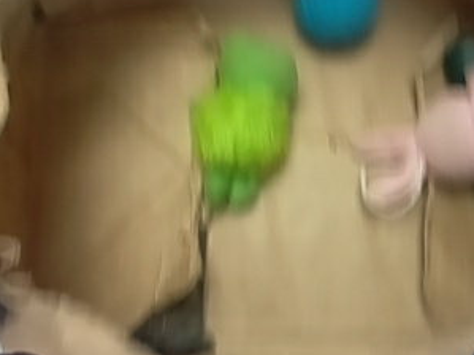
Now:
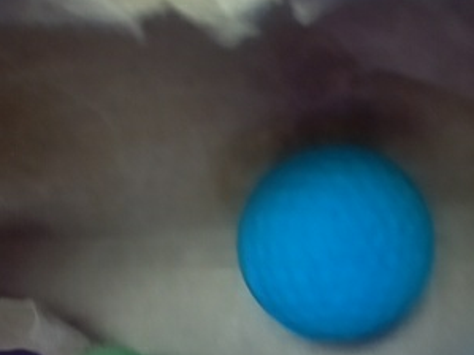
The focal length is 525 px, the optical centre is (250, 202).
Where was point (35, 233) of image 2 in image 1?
out of view
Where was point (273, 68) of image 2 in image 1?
out of view
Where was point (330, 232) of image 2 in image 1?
out of view
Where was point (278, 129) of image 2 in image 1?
out of view
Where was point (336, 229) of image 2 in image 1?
out of view
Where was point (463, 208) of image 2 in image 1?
out of view
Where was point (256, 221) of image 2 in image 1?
out of view
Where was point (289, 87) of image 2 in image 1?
out of view
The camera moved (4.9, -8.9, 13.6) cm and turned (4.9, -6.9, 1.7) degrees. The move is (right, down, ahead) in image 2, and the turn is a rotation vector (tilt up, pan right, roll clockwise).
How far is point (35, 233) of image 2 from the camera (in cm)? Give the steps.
In image 1: out of view, so can't triangulate
Depth ~ 13.8 cm
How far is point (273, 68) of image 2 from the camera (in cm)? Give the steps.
In image 1: out of view, so can't triangulate
Depth ~ 10.5 cm
